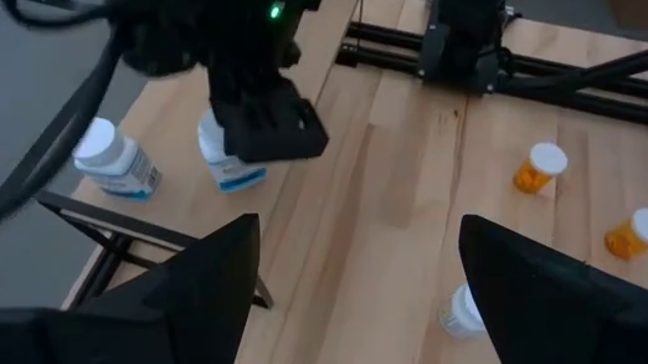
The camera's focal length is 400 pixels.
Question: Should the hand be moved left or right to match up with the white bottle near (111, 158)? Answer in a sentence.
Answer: With the gripper as reference, the white bottle near (111, 158) sits to the left.

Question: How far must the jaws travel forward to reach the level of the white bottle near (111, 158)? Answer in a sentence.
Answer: The white bottle near (111, 158) lies ahead of the gripper tips, along the gripper axis, by 21.7 cm.

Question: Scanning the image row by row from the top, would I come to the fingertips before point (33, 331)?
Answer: Yes.

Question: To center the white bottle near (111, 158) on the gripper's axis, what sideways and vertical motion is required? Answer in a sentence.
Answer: The sideways and vertical offset from the gripper's axis to the white bottle near (111, 158) is 19.3 cm left and 5.1 cm down.

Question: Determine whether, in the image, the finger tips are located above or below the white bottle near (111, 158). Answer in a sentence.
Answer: The finger tips appear below the white bottle near (111, 158) in the image.

